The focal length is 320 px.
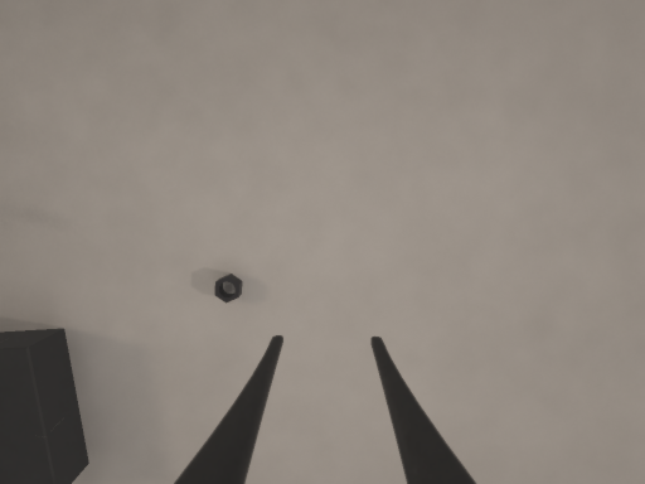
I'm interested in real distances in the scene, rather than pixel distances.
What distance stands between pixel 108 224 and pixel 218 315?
0.076m

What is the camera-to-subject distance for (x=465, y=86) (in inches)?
6.41

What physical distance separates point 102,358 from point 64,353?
0.062 ft

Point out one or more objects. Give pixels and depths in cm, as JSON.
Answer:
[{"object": "box", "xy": [39, 410], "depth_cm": 16.1}, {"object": "nut", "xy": [226, 295], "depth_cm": 17.3}]

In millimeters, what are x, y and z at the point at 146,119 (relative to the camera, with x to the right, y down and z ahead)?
(-90, -63, 164)

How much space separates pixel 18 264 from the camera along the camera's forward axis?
175 millimetres

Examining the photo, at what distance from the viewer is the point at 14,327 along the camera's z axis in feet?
0.589

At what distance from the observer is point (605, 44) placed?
0.160 meters

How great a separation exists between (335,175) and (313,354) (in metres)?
0.101

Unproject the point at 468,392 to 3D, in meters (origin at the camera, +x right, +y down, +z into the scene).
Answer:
(0.085, 0.087, 0.187)

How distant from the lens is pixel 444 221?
0.172m

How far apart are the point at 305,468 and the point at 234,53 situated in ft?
0.769

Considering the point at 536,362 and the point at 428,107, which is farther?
the point at 536,362

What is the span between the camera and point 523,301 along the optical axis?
17.9 centimetres

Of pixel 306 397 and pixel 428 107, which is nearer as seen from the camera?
pixel 428 107

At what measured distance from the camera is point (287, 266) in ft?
0.576

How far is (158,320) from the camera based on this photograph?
7.07 inches
